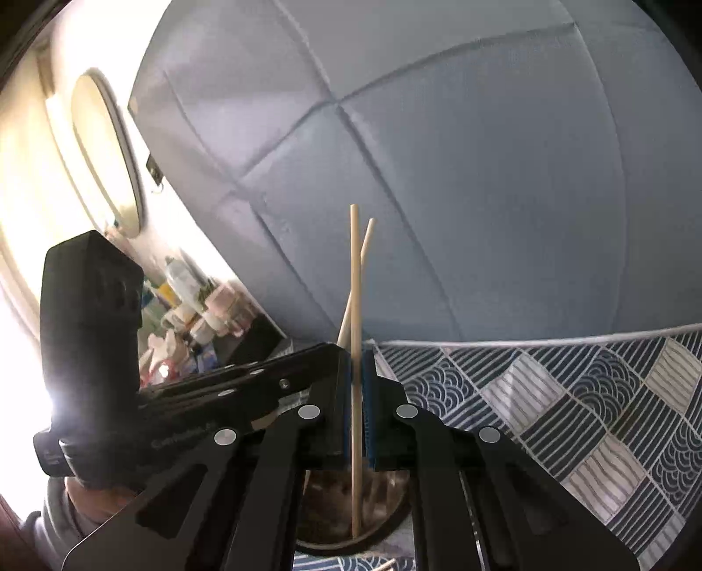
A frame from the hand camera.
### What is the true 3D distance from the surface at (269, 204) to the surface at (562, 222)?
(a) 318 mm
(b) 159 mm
(a)

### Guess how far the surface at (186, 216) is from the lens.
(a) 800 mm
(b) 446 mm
(b)

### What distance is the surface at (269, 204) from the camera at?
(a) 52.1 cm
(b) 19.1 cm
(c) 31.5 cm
(c)

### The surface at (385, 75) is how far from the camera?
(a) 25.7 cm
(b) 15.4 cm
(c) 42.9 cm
(b)

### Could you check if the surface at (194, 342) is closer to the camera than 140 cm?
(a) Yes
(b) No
(a)

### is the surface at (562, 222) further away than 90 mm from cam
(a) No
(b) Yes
(b)

